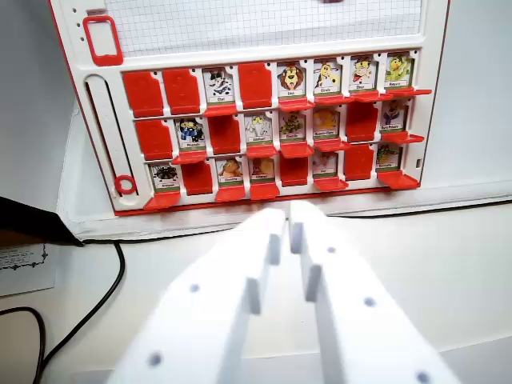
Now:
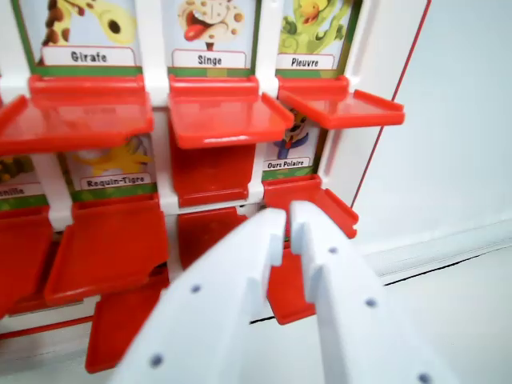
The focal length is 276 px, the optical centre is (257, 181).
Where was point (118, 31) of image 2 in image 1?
[334, 82]
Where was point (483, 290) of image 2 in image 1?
out of view
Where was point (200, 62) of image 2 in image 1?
[357, 87]
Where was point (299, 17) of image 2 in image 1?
[391, 69]
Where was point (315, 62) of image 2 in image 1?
[399, 83]
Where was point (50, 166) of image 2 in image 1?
[309, 125]
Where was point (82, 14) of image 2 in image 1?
[326, 78]
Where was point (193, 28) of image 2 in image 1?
[355, 77]
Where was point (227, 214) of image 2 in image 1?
[364, 147]
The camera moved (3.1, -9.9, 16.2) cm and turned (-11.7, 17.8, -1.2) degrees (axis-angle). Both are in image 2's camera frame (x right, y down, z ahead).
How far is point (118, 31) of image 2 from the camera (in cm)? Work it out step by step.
Match in image 1: (334, 82)
Lens distortion: small
With the camera's turn undone = (334, 82) rotated by (11.7, -17.8, 1.2) degrees = (252, 19)
Disparity in x = 252 - 118 = 134 px
Pixels from centre = 252 - 257 = -5 px
Depth = (focal length · move right - pixels from centre · move ahead) / disparity = (276 · 3.1 - (-5) · 16.2) / 134 = (855.6 - (-81)) / 134 = 936.6 / 134 = 7.0 cm
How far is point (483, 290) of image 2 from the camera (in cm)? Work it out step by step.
Match in image 1: out of view, so can't triangulate
Estimated depth ≈ 20.0 cm
